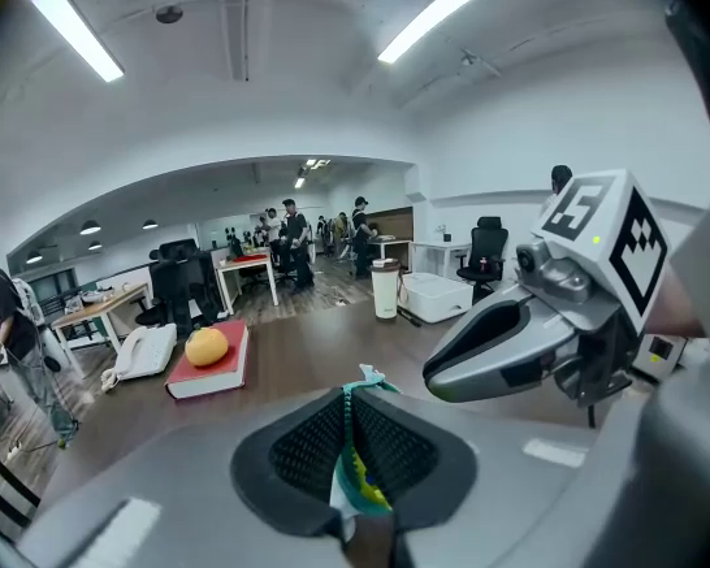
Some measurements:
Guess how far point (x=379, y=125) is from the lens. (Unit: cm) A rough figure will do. 272
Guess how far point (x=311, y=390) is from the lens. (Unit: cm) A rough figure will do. 35
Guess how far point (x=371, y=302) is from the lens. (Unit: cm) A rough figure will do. 78
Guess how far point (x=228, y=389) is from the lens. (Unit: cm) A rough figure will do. 34
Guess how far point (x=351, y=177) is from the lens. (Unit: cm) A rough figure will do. 532
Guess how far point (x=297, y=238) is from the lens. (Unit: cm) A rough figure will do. 327
